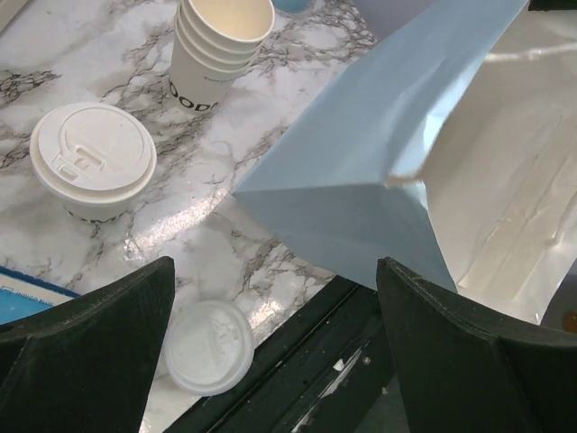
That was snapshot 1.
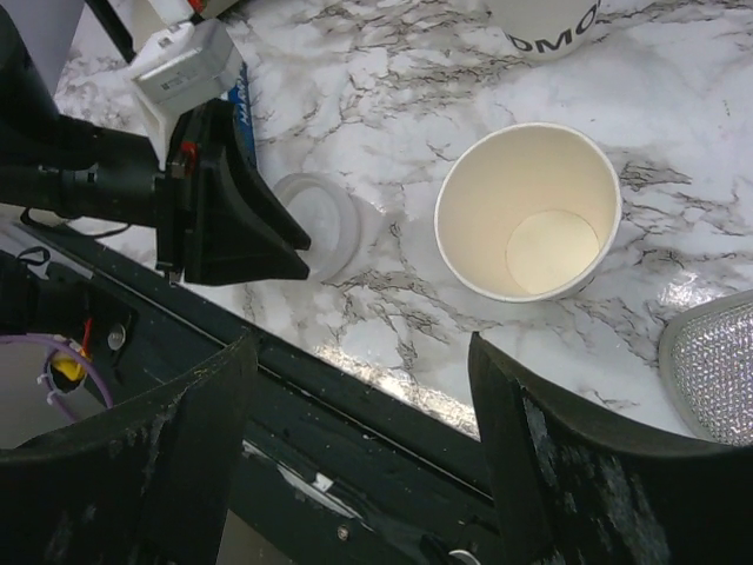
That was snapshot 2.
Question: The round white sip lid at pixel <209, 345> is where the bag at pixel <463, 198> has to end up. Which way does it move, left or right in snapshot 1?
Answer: Left.

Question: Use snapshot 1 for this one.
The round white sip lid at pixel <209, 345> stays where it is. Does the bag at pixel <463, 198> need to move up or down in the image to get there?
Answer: Down.

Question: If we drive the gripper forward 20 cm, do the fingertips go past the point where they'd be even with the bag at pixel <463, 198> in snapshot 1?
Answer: Yes.

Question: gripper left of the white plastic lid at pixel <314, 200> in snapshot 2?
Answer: No.

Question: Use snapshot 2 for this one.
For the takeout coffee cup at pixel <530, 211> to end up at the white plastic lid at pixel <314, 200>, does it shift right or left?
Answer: Left.

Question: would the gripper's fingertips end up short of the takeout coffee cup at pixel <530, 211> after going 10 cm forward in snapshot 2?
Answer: Yes.

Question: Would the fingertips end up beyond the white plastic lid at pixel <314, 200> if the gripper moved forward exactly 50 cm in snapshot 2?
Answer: Yes.

